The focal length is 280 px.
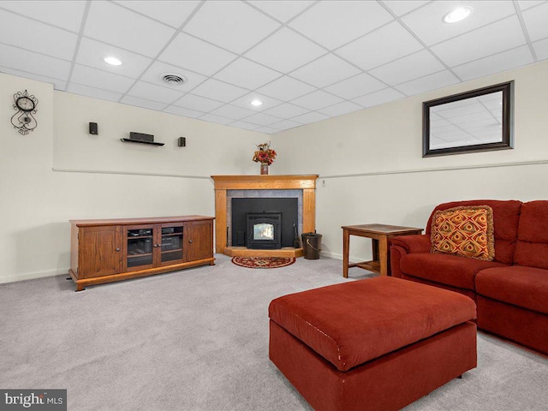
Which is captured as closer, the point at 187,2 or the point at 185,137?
the point at 187,2

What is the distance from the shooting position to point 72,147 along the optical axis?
3799mm

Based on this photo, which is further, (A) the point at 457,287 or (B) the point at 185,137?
(B) the point at 185,137

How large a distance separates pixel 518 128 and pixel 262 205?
3660 mm

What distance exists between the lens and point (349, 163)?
4.60m

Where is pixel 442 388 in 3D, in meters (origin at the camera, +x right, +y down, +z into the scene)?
(0.92, 1.00, 1.51)

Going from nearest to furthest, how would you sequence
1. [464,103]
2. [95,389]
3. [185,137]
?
[95,389] → [464,103] → [185,137]

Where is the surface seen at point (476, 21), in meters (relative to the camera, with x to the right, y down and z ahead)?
(1.61, -1.46, 2.21)

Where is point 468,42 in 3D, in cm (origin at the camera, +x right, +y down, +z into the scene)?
(175, -146, 249)

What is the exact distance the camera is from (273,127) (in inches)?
217

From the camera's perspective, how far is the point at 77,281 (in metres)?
3.03

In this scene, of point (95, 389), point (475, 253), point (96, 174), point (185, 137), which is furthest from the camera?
point (185, 137)

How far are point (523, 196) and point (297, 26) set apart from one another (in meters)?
2.82

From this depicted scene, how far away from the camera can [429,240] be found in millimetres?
2939

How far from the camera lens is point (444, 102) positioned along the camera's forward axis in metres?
3.47

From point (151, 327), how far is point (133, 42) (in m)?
2.51

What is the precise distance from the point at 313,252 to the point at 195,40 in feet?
11.2

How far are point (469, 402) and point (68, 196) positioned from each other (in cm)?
456

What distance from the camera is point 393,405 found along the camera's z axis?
1272 mm

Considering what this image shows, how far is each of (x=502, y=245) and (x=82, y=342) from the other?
11.6 feet

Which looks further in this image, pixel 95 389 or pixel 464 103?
pixel 464 103

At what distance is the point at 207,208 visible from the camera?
16.9 feet

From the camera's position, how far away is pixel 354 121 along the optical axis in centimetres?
452
